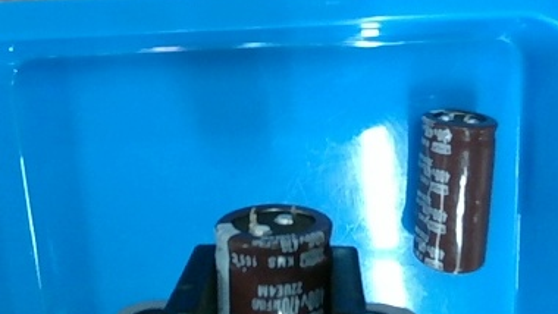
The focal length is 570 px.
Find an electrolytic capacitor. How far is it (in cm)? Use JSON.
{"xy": [457, 150], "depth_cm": 21.8}
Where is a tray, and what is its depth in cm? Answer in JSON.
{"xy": [91, 129], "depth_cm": 24.0}
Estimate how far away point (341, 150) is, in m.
0.245
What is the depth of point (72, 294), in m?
0.254
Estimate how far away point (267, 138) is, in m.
0.243
